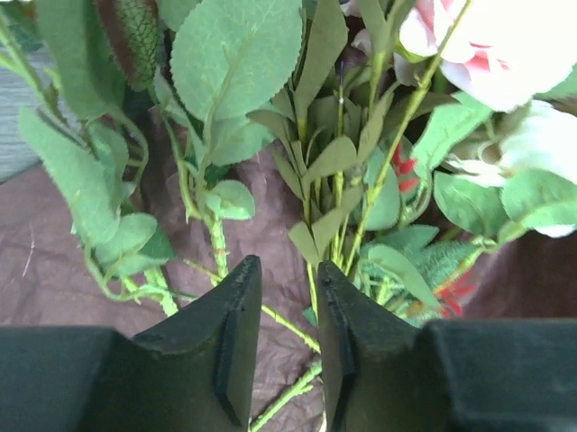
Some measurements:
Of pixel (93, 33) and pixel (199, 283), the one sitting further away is pixel (199, 283).
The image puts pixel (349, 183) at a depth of 161 millimeters.
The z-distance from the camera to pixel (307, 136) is 152 millimeters.
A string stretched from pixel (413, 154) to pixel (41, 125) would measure 133 millimeters.
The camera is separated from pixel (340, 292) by 103 millimeters.
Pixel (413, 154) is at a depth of 156 millimeters.
